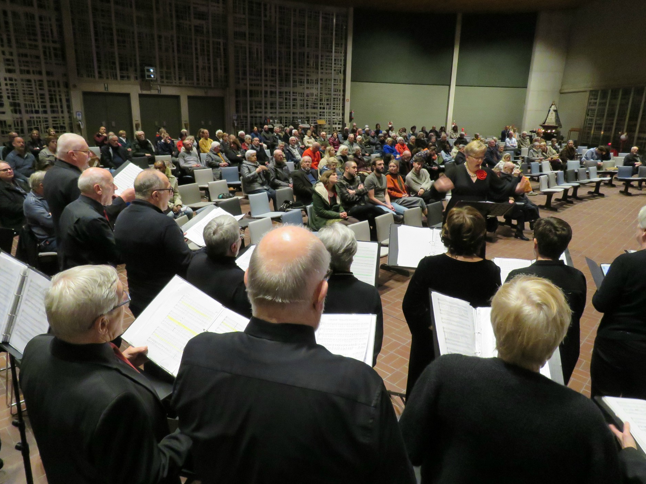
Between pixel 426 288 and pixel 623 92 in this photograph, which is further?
pixel 623 92

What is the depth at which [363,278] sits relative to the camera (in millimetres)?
3666

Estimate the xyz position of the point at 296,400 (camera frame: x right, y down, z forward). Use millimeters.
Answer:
(-64, 388, 1025)

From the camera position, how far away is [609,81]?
1826cm

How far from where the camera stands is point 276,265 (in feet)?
3.97

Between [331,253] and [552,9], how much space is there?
75.6 feet

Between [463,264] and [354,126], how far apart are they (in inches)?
662

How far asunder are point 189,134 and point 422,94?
38.6 ft

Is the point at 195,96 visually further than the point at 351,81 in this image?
No

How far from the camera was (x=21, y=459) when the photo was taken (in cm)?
265

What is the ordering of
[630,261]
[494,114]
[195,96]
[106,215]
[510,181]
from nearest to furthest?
[630,261]
[106,215]
[510,181]
[195,96]
[494,114]

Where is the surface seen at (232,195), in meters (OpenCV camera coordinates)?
(-1.74, -0.89, 8.09)

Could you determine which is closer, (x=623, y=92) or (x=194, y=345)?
(x=194, y=345)

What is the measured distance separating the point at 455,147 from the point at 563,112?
37.5ft

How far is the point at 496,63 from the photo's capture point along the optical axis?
20.8 meters

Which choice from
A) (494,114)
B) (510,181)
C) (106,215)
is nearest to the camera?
(106,215)

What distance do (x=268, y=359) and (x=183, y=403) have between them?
29 centimetres

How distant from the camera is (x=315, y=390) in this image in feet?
3.38

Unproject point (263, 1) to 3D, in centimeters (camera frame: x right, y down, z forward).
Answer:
(-227, -914, 1594)

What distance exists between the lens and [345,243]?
2414 millimetres

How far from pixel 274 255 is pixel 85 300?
72 centimetres

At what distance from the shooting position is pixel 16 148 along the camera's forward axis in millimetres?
7734

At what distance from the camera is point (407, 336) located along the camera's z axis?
425 cm
